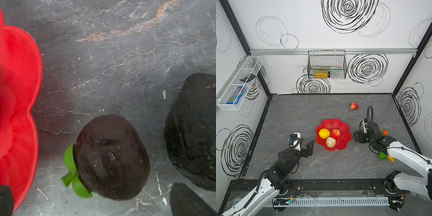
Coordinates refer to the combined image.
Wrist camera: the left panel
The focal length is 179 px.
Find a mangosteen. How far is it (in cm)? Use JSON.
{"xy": [112, 156], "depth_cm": 12.0}
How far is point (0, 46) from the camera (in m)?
0.202
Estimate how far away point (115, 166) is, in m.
0.119
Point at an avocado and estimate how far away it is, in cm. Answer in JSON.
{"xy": [209, 131], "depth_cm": 11.3}
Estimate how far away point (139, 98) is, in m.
0.182
